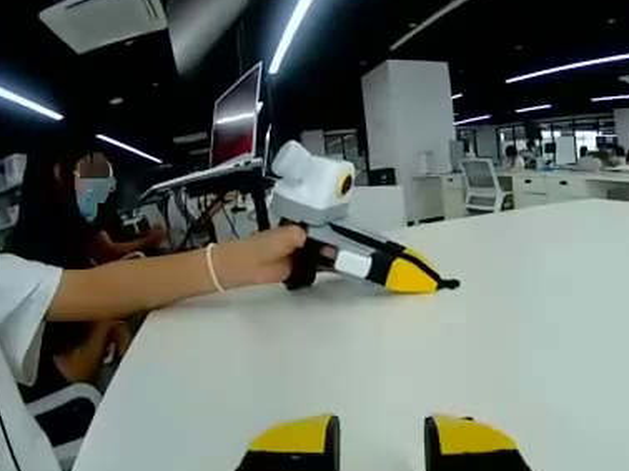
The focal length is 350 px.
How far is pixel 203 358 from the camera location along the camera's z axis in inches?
10.58

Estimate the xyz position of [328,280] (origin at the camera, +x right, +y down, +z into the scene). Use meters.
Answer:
(0.017, 0.055, 0.426)

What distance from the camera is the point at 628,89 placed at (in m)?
3.482

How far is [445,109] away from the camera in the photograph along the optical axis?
188.78 inches

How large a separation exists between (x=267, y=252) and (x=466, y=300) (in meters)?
0.209

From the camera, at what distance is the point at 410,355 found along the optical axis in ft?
0.715

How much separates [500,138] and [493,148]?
0.696ft

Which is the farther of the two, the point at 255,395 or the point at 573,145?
the point at 573,145

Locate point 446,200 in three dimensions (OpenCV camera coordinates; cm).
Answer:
(157.0, -44.1, 398.8)

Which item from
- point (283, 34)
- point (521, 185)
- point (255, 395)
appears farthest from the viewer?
point (283, 34)

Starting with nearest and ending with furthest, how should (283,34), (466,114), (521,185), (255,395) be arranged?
(255,395), (521,185), (283,34), (466,114)

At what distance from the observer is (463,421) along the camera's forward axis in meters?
0.094

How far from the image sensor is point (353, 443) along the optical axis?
0.148 m

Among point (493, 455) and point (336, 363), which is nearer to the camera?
point (493, 455)

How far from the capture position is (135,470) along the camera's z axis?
14.6 centimetres

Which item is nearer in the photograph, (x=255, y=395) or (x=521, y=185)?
(x=255, y=395)

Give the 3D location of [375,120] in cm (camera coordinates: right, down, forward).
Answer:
(89.3, -181.8, 525.6)

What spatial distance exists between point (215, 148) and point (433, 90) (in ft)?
15.332

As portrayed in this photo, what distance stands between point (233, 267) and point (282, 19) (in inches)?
156.82

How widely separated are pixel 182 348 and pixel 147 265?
159mm

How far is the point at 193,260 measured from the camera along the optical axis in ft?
1.293

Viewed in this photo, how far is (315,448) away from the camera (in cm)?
8.5

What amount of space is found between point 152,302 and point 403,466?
36.8cm
